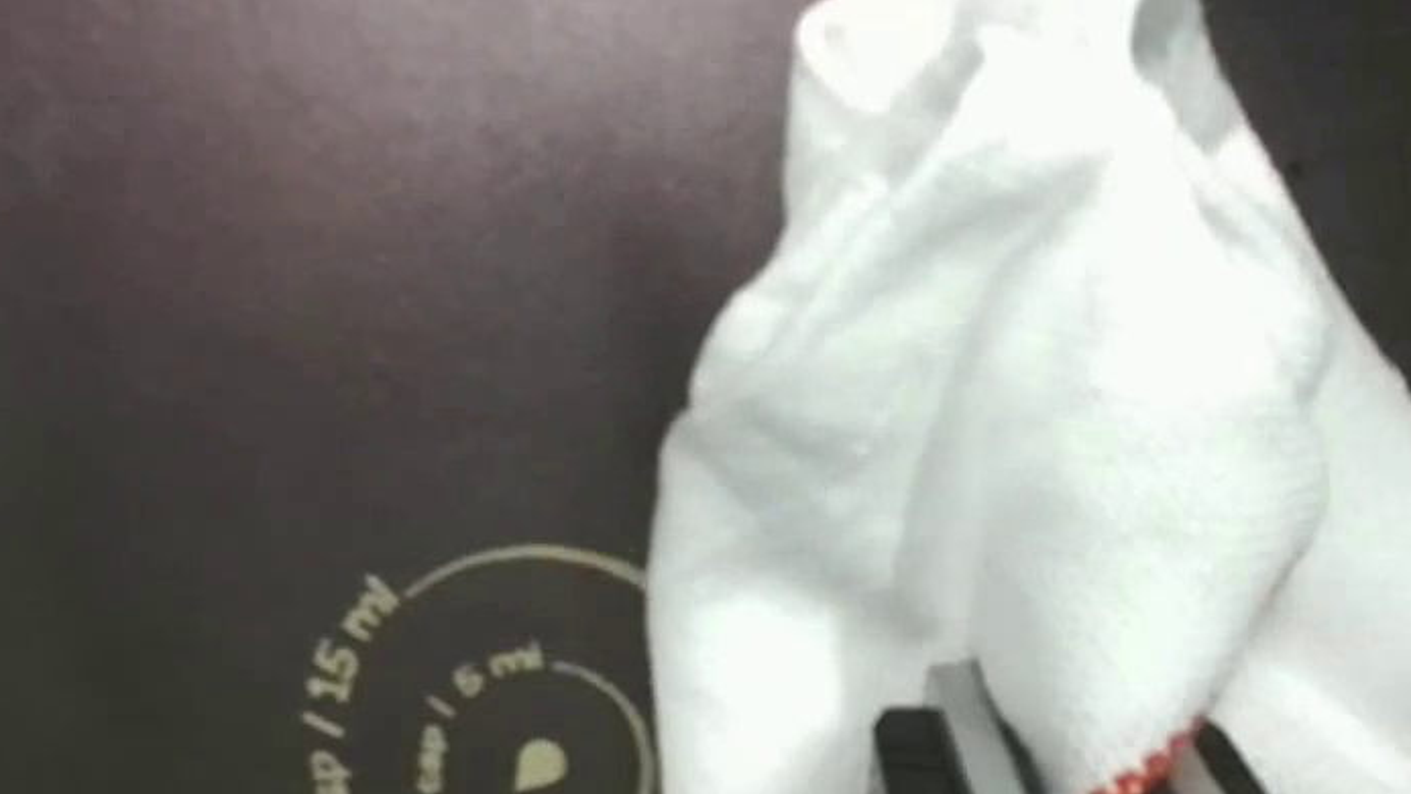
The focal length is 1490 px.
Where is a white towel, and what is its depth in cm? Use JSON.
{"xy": [1053, 455], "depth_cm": 14.1}
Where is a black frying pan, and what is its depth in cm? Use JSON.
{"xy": [113, 237], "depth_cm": 18.2}
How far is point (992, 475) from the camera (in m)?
0.147
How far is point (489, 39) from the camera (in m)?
0.173
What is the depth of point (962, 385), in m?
0.149
